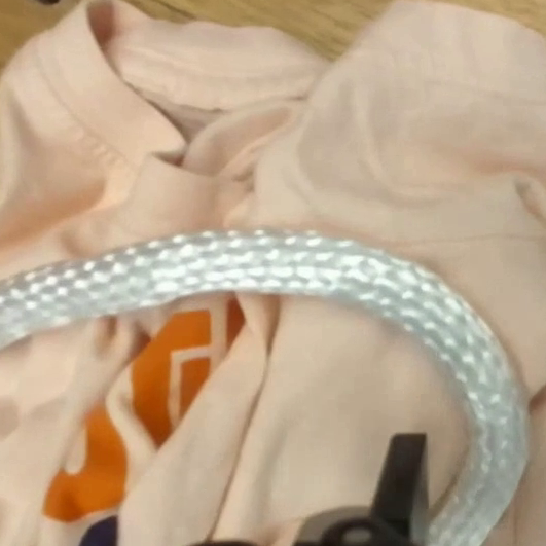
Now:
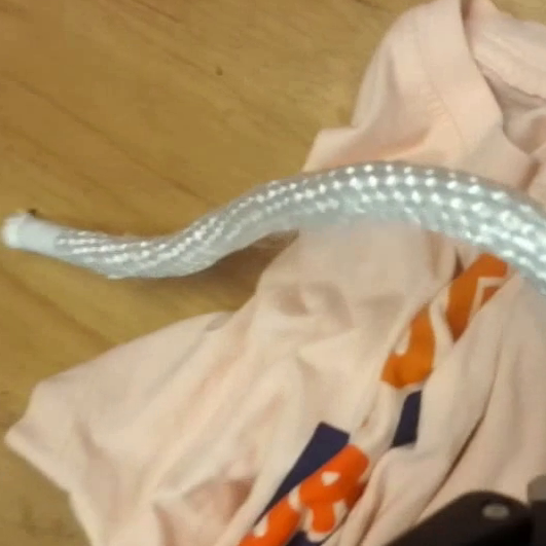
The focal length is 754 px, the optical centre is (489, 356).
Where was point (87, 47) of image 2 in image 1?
out of view
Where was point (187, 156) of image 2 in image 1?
out of view
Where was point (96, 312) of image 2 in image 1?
out of view
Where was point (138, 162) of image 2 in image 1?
out of view
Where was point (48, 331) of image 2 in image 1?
out of view
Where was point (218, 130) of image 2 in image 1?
out of view
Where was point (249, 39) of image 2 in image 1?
out of view
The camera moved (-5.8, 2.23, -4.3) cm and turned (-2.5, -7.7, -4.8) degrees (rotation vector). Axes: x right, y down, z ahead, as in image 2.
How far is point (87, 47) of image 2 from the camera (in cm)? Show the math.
Match in image 1: out of view, so can't triangulate
Depth: about 27.9 cm
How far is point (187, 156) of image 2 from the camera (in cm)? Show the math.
Match in image 1: out of view, so can't triangulate
Depth: about 27.6 cm
